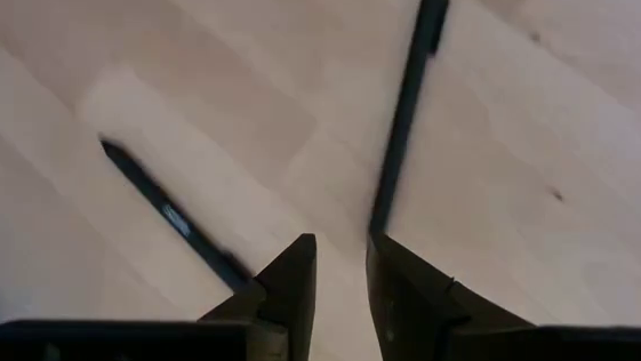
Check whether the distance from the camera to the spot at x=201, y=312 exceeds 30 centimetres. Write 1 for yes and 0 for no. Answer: 0
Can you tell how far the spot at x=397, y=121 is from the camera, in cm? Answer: approximately 19 centimetres
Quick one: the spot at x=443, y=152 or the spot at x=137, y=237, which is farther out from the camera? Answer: the spot at x=137, y=237
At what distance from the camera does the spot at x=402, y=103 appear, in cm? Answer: approximately 19 centimetres
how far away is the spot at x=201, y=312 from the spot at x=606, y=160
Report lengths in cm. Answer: approximately 23 centimetres
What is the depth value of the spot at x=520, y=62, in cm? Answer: approximately 18 centimetres
